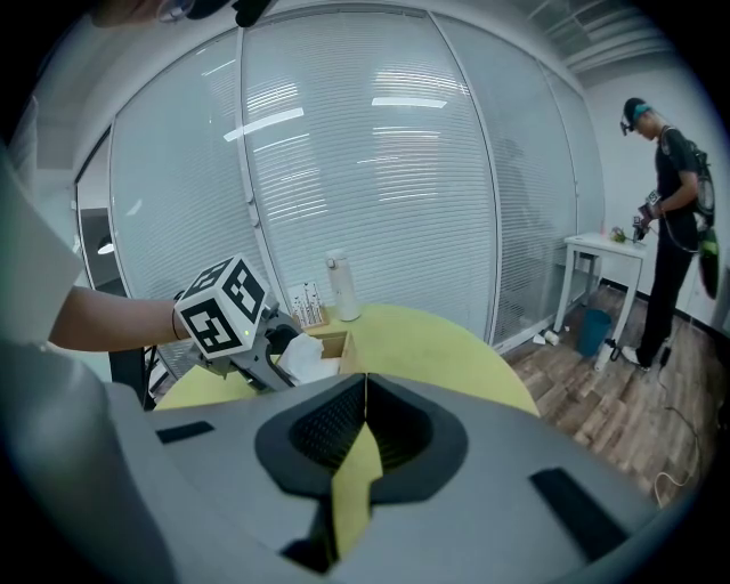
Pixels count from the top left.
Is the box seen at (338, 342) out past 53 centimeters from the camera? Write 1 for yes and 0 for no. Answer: 0
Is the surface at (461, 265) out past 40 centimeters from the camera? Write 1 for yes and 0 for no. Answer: 1
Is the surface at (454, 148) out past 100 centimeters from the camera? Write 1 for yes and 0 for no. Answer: 0
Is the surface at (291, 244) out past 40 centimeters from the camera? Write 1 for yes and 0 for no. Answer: 1
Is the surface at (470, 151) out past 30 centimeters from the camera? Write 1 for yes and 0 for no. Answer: 1
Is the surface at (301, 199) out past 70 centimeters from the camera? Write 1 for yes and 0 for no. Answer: 0
